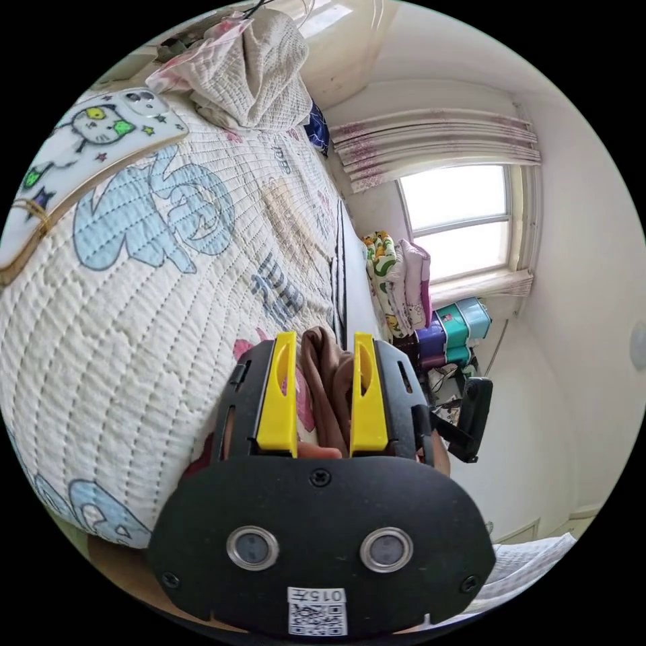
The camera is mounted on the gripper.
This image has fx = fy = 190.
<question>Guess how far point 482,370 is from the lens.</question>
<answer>about 2711 mm</answer>
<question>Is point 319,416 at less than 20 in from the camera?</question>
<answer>yes</answer>
